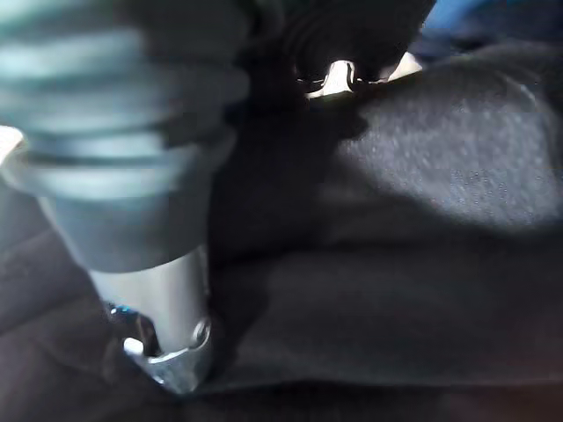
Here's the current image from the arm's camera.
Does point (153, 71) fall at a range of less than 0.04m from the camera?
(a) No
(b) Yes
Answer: a
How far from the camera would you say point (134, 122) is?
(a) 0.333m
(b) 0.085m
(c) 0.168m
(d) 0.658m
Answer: b
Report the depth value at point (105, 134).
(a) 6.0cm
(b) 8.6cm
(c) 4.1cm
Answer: b
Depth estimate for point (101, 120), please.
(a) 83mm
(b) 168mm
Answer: a
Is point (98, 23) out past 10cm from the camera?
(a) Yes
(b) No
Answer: b
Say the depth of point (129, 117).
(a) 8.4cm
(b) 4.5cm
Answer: a
